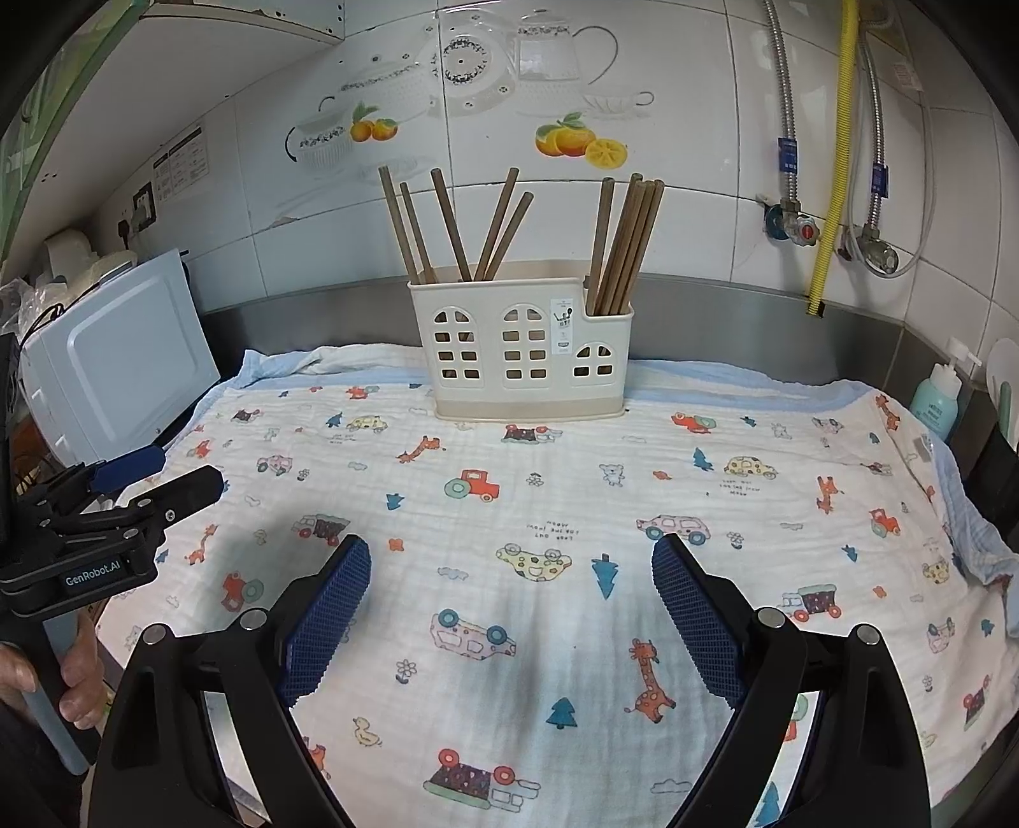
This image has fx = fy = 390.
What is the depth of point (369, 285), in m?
0.46
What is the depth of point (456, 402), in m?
0.39
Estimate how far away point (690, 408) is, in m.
0.39
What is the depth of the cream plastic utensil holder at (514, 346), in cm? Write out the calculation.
Physical span ≈ 18.8 cm
Edges: (423, 348), (629, 335)
Span in pixels = √((629 − 423)² + (348 − 335)²) = 206 px
Depth = focal length × physical span ÷ span in pixels = 390 × 18.8 ÷ 206 = 35.6 cm
